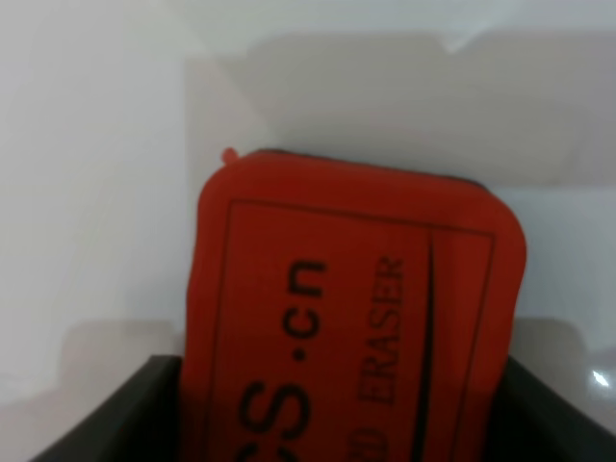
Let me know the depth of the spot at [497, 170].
12.1cm

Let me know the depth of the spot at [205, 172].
12.2cm

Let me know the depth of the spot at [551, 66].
11.6cm

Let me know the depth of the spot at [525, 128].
11.9cm

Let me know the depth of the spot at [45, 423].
13.8cm

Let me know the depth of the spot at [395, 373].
9.8cm

